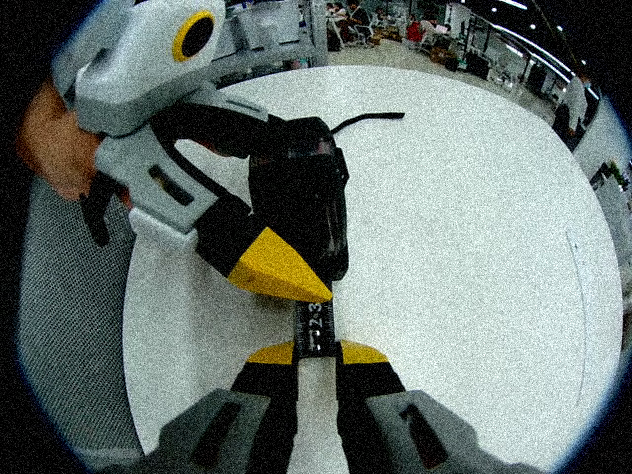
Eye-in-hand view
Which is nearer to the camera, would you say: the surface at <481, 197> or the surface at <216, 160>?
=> The surface at <481, 197>
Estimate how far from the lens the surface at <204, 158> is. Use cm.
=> 21.4 centimeters
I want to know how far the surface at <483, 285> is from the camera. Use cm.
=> 12.8 centimeters
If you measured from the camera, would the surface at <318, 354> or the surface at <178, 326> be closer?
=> The surface at <318, 354>
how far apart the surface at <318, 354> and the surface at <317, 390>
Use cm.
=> 3.3 centimeters
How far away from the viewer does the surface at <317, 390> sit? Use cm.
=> 11.1 centimeters
